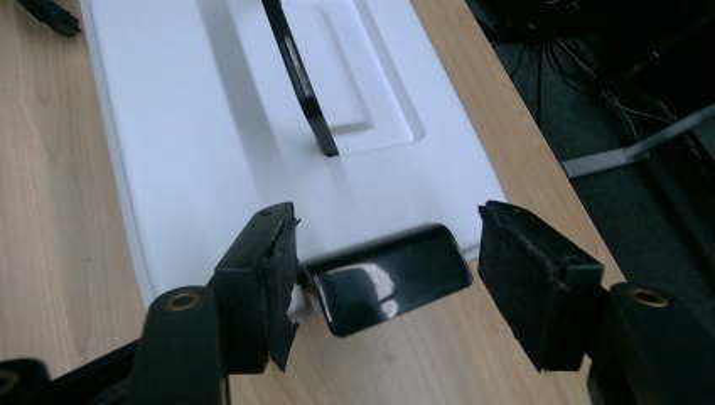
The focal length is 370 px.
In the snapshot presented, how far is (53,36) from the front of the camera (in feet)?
0.997

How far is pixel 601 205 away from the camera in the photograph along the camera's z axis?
1360 mm

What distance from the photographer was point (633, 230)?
4.484ft

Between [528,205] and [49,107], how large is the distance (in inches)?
17.37

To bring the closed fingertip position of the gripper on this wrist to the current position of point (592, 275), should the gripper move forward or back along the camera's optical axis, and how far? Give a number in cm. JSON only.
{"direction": "back", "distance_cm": 4.6}

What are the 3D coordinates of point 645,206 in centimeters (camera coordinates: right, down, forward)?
(114.0, 1.8, 143.8)

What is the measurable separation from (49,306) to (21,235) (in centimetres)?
5.4

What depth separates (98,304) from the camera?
246 millimetres

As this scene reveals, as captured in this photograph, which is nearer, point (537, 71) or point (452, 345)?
point (452, 345)

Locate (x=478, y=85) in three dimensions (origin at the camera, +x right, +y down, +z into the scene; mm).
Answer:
(143, -138, 431)

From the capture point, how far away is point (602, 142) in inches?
59.35

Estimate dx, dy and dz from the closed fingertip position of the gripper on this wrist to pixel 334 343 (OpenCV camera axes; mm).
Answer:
(-26, 102, 168)

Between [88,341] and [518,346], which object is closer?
[88,341]

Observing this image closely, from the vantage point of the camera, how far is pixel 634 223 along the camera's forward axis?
1384mm

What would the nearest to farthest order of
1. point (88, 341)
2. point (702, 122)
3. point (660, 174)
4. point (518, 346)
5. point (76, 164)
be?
1. point (88, 341)
2. point (76, 164)
3. point (518, 346)
4. point (702, 122)
5. point (660, 174)

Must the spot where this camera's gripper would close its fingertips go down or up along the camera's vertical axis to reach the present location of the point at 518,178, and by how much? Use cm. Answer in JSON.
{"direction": "up", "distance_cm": 3.3}

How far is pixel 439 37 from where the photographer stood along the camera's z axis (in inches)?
17.31

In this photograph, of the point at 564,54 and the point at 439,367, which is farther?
the point at 564,54

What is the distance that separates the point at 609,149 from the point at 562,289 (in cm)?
177.0

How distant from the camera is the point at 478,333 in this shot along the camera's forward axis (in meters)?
0.320

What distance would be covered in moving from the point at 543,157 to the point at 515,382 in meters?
0.247

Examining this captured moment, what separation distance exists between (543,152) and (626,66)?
1662 millimetres

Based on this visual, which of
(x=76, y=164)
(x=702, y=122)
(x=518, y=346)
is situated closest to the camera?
(x=76, y=164)

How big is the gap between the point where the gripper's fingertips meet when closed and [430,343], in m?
0.228

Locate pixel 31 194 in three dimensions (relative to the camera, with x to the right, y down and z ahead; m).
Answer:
(-0.230, -0.005, 0.257)

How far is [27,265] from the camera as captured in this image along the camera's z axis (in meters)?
0.242

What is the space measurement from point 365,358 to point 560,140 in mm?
1441
